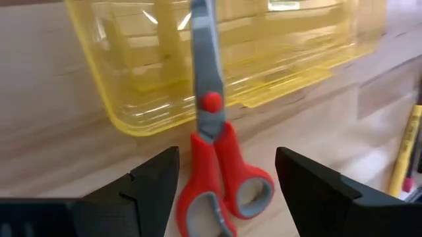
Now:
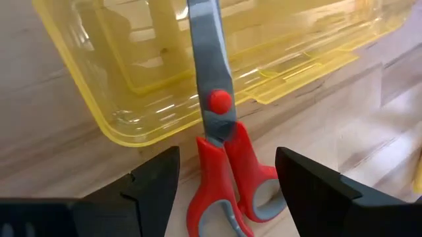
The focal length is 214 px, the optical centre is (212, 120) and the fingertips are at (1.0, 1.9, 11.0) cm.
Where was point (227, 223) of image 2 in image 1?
[212, 217]
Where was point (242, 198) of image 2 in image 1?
[227, 193]
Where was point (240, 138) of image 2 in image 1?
[228, 137]
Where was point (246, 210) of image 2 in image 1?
[231, 205]
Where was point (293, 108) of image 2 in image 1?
[277, 116]
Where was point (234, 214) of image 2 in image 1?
[219, 207]
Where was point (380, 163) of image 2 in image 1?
[358, 173]
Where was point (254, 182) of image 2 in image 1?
[239, 179]
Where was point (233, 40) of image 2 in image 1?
[228, 52]
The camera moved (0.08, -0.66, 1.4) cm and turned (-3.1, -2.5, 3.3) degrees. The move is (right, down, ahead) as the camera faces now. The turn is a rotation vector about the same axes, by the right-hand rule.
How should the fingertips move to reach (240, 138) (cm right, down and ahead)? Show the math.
In image 1: (228, 137)
Lens distortion: small
Without the rotation = (228, 137) rotated by (3.1, 2.5, -3.3) degrees = (238, 124)
Shift in y = 124 − 138 = -14 px
Pixels from centre = 124 − 120 = 4 px
Depth = (focal length × move down − pixels from centre × move ahead) / shift = (214 × (-0.66) − 4 × 1.4) / (-14) = (-141.24 − 5.6) / (-14) = -146.84 / (-14) = 10.5 cm
Right of the camera = (x − centre x) × depth / focal length = (240 − 212) × 10.5 / 214 = 1.4 cm
Down from the camera = (y − centre y) × depth / focal length = (138 − 120) × 10.5 / 214 = 0.9 cm
From the fingertips = (right, down, depth) − fingertips = (1.4, 0.9, 10.5) − (1.0, 1.9, 11.0) = (0.4, -1.0, -0.5) cm
If I closed now, would that point be between the fingertips? maybe
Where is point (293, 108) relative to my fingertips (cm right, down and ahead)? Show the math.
In image 1: (277, 116)
Lens distortion: small
Without the rotation = (277, 116) rotated by (3.1, 2.5, -3.3) degrees = (287, 100)
Shift in y = 100 − 108 = -8 px, too small to triangulate
Estimated depth ≈ 14.8 cm
Right of the camera = (x − centre x) × depth / focal length = (293 − 212) × 14.8 / 214 = 5.6 cm
Down from the camera = (y − centre y) × depth / focal length = (108 − 120) × 14.8 / 214 = -0.8 cm
From the fingertips = (right, down, depth) − fingertips = (5.6, -0.8, 14.8) − (1.0, 1.9, 11.0) = (4.6, -2.7, 3.8) cm
If I closed now, would that point be between the fingertips? no
